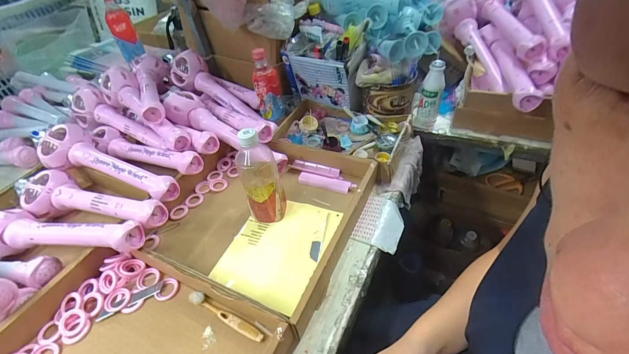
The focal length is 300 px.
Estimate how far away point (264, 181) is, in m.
0.496
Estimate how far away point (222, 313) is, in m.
0.438
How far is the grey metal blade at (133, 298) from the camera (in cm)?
48.1
